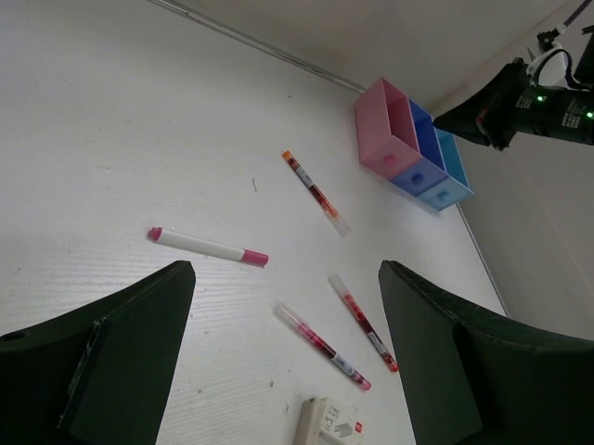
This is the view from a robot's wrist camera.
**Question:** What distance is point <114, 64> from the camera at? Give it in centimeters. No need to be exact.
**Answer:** 39 centimeters.

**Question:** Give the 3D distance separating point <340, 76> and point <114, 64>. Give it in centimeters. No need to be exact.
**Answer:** It comes to 46 centimeters.

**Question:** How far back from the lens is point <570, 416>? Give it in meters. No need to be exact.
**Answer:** Approximately 0.05 meters.

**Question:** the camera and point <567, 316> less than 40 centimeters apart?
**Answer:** no

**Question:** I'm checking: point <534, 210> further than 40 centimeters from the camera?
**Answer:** yes

